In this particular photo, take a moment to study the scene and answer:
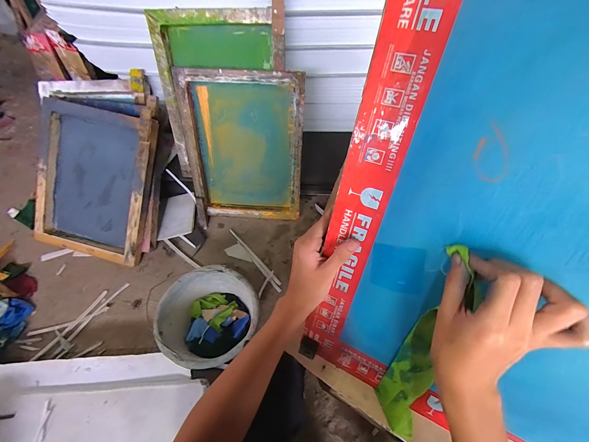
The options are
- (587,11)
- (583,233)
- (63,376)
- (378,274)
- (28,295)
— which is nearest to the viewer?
(587,11)

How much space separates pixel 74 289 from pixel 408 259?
3.303 feet

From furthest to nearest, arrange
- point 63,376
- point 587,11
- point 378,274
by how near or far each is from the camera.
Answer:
point 63,376 → point 378,274 → point 587,11

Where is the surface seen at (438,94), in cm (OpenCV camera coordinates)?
(10.8, -9.5, 20.0)

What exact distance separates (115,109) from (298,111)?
2.010 ft

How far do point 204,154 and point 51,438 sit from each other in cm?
80.1

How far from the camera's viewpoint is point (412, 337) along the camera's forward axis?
0.945 feet

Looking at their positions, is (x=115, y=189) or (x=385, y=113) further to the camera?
(x=115, y=189)

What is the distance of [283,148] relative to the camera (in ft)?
2.875

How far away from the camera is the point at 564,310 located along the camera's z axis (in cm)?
18.2

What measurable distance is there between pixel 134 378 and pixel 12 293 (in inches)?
21.09

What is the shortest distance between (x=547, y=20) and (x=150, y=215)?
0.956 m

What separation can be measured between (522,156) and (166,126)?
998mm

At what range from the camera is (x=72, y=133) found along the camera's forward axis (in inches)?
35.17

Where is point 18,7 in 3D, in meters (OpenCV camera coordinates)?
(-1.742, -1.347, 1.681)

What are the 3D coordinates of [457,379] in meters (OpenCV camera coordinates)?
(0.137, 0.133, 0.223)

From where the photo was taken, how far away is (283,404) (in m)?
0.407

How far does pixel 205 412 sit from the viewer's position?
0.288 m

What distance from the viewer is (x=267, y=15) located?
0.691 m

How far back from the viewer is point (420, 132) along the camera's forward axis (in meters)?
0.214

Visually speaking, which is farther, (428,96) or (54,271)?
(54,271)

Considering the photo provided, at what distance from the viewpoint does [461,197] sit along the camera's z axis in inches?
8.74

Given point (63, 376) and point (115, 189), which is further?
point (115, 189)
